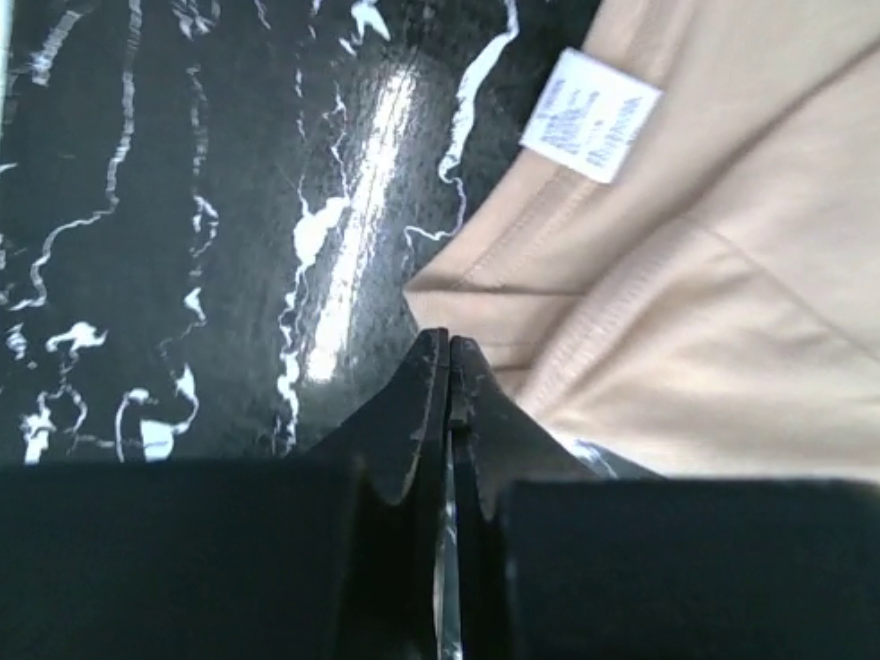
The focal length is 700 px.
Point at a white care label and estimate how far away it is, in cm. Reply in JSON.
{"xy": [592, 110], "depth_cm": 20.9}
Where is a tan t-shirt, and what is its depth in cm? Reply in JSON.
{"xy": [791, 295], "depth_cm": 22.6}
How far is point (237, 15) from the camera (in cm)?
21.2
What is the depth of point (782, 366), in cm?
23.4
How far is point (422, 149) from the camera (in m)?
0.22
